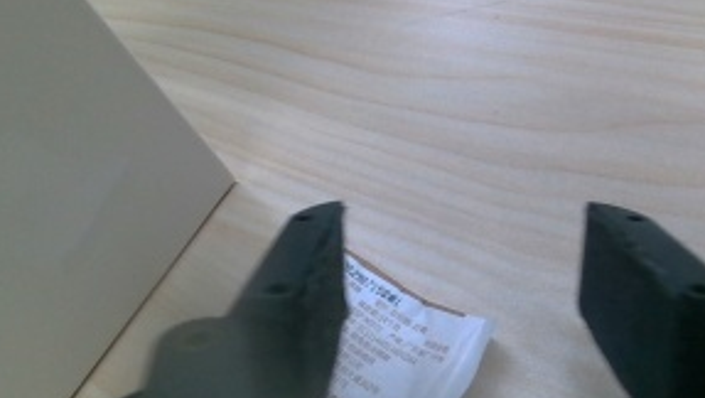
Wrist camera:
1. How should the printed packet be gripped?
Gently, by its edges.
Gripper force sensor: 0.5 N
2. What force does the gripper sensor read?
The gripper force sensor reads 0.5 N.
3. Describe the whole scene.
A white packet with printed text lies on a pale wood-grain surface, partly hidden by a dark gripper finger. A second dark finger is at the right, and a plain grey or white box-like object fills the left side.
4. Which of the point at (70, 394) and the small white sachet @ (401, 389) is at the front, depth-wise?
small white sachet @ (401, 389)
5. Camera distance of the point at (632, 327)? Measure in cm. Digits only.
7.5
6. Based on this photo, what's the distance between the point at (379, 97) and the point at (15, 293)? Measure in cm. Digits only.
12.4
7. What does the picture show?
It shows a dark two-fingered gripper over a light wood-grain surface with a small printed packet and a pale box-like object.
